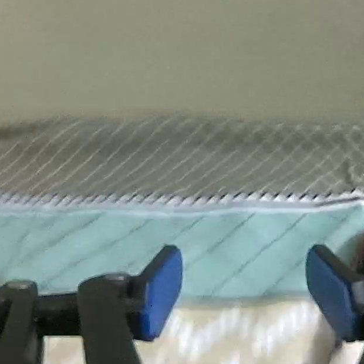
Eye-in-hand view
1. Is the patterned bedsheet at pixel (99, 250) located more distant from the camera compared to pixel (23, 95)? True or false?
false
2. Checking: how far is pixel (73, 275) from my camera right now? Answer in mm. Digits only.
265
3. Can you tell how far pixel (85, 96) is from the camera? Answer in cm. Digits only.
36.4
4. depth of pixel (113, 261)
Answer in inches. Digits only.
10.6
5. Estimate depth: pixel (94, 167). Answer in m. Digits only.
0.332
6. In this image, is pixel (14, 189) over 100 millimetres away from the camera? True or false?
true
